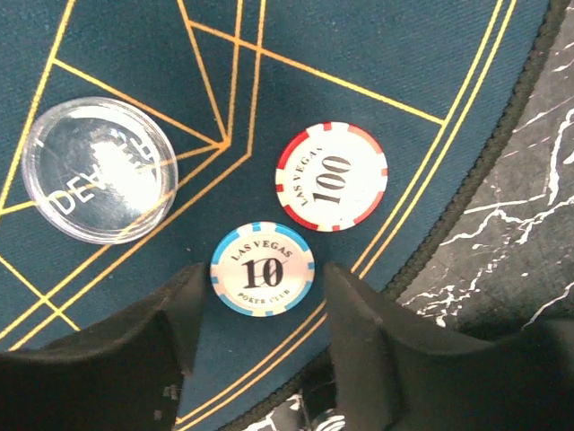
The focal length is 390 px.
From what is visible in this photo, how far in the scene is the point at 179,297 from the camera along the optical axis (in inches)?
4.10

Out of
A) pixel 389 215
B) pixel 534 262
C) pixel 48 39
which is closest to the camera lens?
pixel 48 39

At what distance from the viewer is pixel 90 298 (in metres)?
0.147

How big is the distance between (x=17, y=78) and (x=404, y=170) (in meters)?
0.133

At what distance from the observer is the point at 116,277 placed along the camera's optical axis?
0.145 metres

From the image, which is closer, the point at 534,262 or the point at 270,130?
the point at 270,130

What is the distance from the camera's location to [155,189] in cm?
13.5

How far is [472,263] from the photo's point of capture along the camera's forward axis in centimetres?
17.0

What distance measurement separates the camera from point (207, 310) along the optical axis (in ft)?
0.510

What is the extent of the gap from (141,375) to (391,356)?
4.7cm

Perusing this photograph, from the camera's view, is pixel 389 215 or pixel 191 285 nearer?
pixel 191 285

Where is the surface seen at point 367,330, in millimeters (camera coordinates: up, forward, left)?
(-25, 84, -17)

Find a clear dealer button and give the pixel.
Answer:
(100, 170)

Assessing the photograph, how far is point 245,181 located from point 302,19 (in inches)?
2.20

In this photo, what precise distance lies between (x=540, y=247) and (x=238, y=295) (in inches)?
5.18

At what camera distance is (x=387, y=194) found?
0.485 feet

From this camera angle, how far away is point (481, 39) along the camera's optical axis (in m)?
0.132

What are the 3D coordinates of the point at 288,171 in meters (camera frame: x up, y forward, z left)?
(0.016, 0.138, 0.000)
